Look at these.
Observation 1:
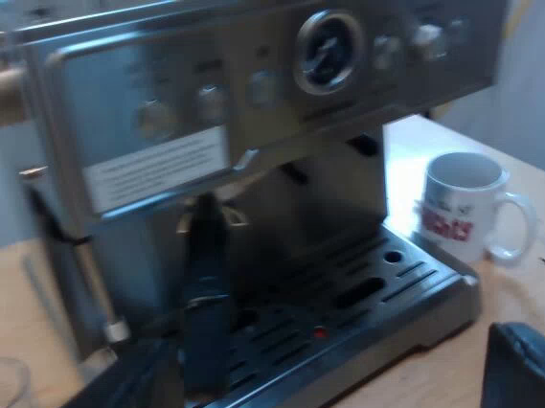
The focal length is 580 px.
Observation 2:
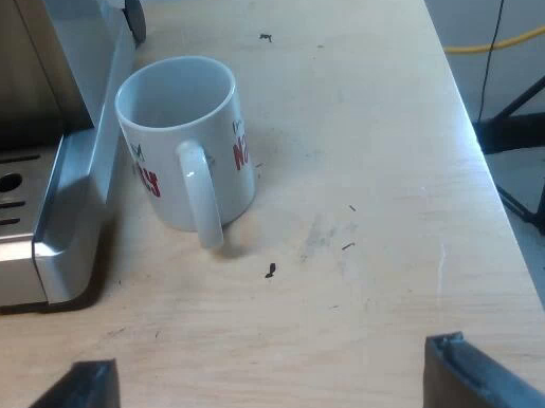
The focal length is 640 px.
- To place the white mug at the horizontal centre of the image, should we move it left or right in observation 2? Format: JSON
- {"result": "right"}
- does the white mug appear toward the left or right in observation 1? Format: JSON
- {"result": "right"}
